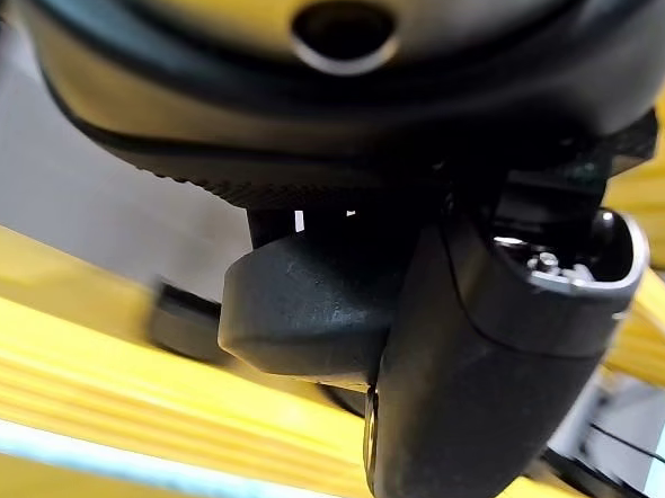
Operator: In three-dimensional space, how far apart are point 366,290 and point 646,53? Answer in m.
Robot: 0.067
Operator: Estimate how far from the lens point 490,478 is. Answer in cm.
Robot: 7.4
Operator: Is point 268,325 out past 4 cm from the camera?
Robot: yep
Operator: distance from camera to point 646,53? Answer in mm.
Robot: 46
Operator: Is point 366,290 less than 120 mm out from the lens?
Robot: yep
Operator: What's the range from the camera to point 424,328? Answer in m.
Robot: 0.068
